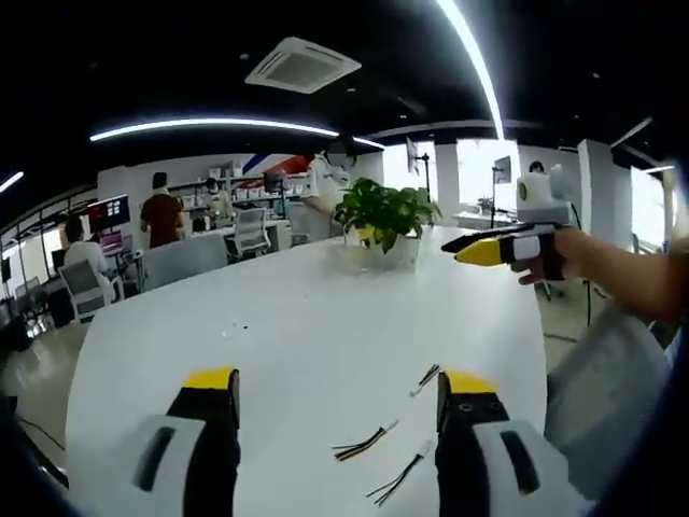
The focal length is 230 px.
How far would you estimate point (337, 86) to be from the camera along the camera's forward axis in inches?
111.03

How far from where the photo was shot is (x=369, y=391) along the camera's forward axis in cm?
29.5

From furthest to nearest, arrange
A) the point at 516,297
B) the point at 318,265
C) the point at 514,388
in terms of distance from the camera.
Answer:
the point at 318,265, the point at 516,297, the point at 514,388

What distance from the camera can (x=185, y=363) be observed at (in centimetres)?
34.1

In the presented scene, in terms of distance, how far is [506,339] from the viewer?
0.350 meters

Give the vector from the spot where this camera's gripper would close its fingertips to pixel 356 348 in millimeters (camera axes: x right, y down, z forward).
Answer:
(31, 97, 275)

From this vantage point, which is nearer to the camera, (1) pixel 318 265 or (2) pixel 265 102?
(1) pixel 318 265

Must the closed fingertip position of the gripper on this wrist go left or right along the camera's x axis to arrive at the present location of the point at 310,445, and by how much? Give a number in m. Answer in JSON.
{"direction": "left", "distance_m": 0.034}

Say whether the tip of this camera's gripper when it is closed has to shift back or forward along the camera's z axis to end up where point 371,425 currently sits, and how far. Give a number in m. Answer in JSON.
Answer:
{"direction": "forward", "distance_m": 0.111}

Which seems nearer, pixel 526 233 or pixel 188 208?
pixel 526 233

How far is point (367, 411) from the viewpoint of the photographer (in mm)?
258

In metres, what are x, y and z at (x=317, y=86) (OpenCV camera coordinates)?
(-0.336, -2.488, 2.382)

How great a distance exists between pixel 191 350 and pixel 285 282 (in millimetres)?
412

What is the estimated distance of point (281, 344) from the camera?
42.1cm

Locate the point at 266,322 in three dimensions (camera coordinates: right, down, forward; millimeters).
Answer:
(-176, 128, 504)

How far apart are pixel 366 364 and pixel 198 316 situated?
474 millimetres

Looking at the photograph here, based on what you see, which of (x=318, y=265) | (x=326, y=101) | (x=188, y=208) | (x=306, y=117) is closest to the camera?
(x=318, y=265)

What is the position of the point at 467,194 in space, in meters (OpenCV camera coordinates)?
(2.843, -1.656, 4.369)

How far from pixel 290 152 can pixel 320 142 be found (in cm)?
86.7

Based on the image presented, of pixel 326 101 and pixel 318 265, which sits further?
pixel 326 101

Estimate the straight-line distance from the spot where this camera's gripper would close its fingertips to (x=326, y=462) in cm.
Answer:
17.9

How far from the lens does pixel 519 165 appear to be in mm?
3463

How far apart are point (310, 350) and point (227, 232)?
284.8 cm

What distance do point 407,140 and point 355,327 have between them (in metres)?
2.016

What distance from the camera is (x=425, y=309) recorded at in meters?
0.514

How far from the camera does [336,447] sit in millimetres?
207

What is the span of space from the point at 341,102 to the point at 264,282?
4120 mm
